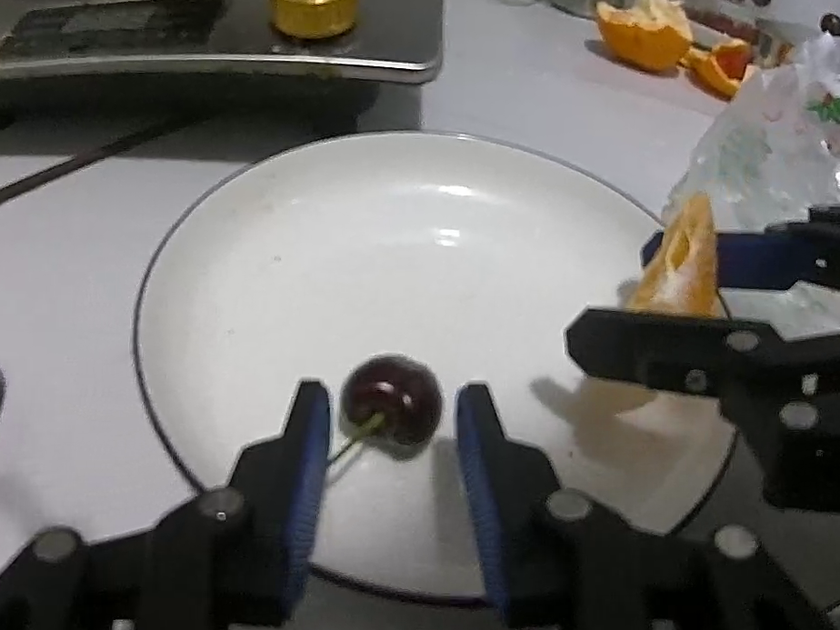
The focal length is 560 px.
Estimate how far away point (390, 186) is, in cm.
22.4
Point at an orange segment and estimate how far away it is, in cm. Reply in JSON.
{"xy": [682, 261], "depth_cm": 14.5}
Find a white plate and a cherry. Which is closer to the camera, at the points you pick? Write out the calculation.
White plate: at (300, 256), depth ≈ 20.2 cm
Cherry: at (394, 399), depth ≈ 13.3 cm
Comparison: 13.3 < 20.2
Closer: cherry
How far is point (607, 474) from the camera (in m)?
0.14
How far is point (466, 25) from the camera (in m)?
0.49
